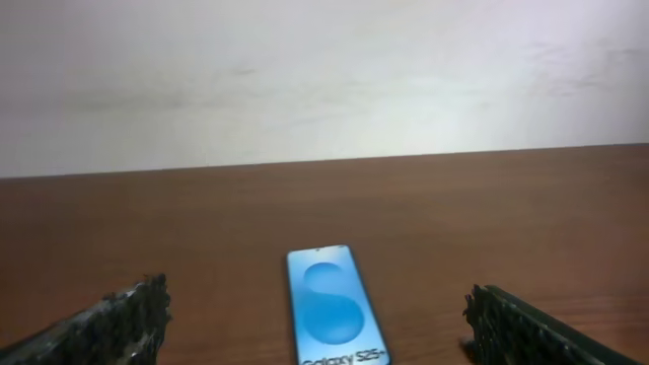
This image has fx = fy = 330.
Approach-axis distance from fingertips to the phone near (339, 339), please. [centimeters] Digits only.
12.8
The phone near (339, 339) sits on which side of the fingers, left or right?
right
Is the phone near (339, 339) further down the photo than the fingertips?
yes
